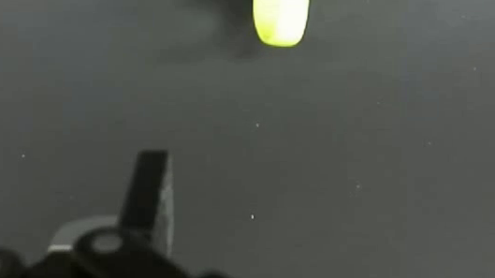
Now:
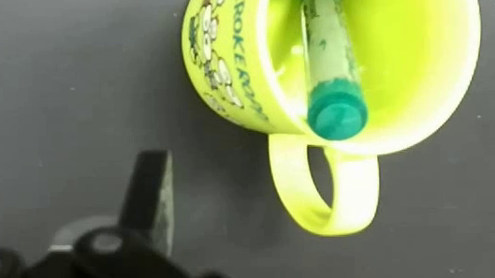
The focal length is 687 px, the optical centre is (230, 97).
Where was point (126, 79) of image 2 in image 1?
out of view
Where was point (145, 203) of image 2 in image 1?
on the gripper
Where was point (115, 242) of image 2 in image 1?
on the gripper
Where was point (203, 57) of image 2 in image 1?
out of view
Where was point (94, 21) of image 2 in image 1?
out of view
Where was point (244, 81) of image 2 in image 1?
out of view
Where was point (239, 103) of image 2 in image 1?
out of view
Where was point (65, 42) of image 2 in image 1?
out of view
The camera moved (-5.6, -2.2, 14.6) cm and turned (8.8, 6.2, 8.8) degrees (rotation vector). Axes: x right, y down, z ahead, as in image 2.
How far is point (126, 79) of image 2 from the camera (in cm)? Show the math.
Match in image 1: out of view, so can't triangulate
Depth ≈ 30.0 cm
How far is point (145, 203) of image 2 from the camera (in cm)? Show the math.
Match in image 1: it moves with the camera, so can't triangulate
Depth ≈ 13.1 cm
